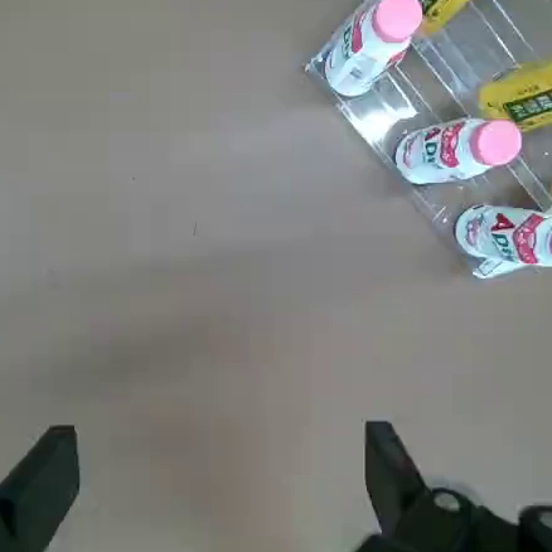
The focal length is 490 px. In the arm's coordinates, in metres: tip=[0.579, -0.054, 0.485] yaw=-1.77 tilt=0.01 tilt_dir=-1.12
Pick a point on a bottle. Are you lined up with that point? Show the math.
Bottle: pixel (374, 39)
Spot straight below the gripper: (243, 257)
Gap right in the picture ≈ 0.118 m
Gap up in the picture ≈ 0.213 m
Picture right, in the arm's axes = (cos(yaw), sin(yaw)) = (cos(-1.77), sin(-1.77)) = (-0.198, -0.980)
Picture up, in the arm's axes = (-sin(yaw), cos(yaw)) = (0.980, -0.198)
Move = gap right * picture right + gap up * picture up = 0.118 * (-0.198, -0.980) + 0.213 * (0.980, -0.198) = (0.185, -0.158) m
Goal = tip + move = (0.579, -0.054) + (0.185, -0.158) = (0.764, -0.212) m
Distance to move = sqrt(0.185^2 + (-0.158)^2) = 0.243 m
Lined up (within 0.02 m)? 0.243 >= 0.02, so no
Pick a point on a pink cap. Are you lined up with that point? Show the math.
Pink cap: pixel (397, 17)
Spot straight below the gripper: (243, 257)
Gap right in the picture ≈ 0.132 m
Gap up in the picture ≈ 0.224 m
Picture right, in the arm's axes = (cos(yaw), sin(yaw)) = (cos(-1.77), sin(-1.77)) = (-0.198, -0.980)
Picture up, in the arm's axes = (-sin(yaw), cos(yaw)) = (0.980, -0.198)
Move = gap right * picture right + gap up * picture up = 0.132 * (-0.198, -0.980) + 0.224 * (0.980, -0.198) = (0.193, -0.174) m
Goal = tip + move = (0.579, -0.054) + (0.193, -0.174) = (0.772, -0.228) m
Distance to move = sqrt(0.193^2 + (-0.174)^2) = 0.260 m
Lined up (within 0.02 m)? 0.260 >= 0.02, so no
